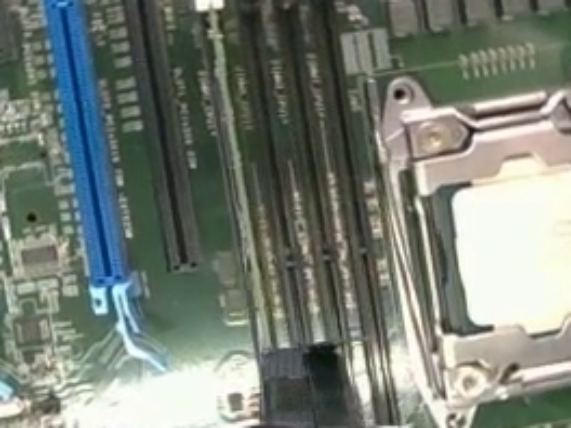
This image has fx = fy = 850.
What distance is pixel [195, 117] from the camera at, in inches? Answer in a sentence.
Along the camera's viewing axis, pixel [195, 117] is 9.2 inches out.

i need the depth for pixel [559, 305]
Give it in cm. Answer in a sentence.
Pixel [559, 305] lies at roughly 24.4 centimeters from the camera.

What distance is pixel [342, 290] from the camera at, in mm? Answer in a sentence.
From where the picture was taken, pixel [342, 290] is about 243 millimeters away.

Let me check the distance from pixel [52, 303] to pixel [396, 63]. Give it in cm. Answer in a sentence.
Measured in 3D, the distance from pixel [52, 303] to pixel [396, 63] is 11.7 centimeters.

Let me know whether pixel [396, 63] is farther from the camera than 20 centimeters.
Yes

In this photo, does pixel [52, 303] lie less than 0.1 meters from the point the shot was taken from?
No

